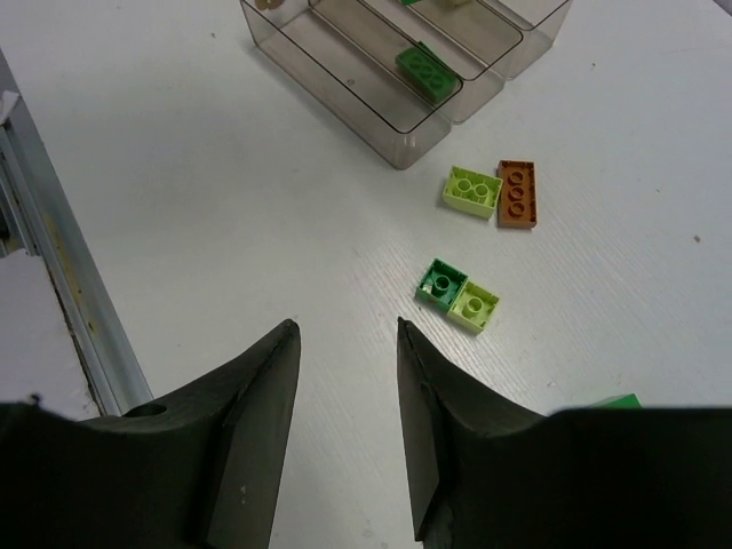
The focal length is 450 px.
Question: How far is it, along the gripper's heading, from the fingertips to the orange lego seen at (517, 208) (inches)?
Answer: 9.0 in

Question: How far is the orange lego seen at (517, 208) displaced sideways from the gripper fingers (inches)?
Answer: 5.6 in to the right

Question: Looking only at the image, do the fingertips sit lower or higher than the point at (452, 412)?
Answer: higher

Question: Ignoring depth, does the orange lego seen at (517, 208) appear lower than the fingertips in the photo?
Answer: no

